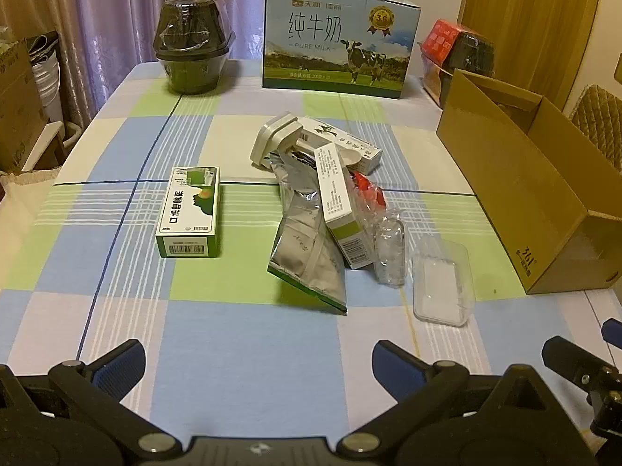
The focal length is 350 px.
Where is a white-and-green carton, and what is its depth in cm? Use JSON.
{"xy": [342, 205], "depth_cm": 28.6}
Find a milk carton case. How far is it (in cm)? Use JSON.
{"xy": [338, 42], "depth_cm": 51.0}
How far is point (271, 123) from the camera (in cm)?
38.2
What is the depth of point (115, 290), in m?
0.304
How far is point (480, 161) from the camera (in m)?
0.393
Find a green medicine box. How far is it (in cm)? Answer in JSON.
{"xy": [189, 212], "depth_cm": 33.2}
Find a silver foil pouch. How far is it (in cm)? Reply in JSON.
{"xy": [309, 254], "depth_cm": 28.4}
